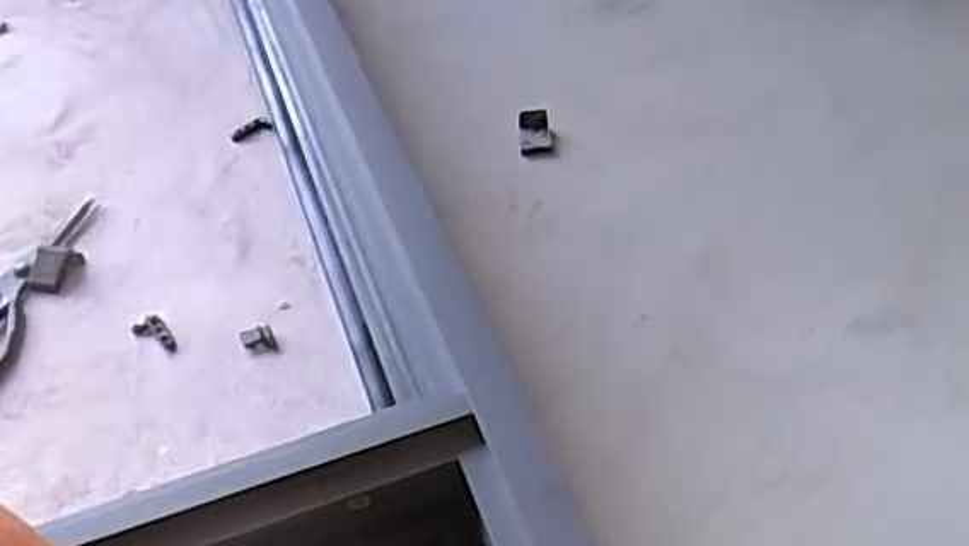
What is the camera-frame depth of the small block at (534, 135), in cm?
66.2
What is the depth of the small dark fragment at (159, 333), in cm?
56.7
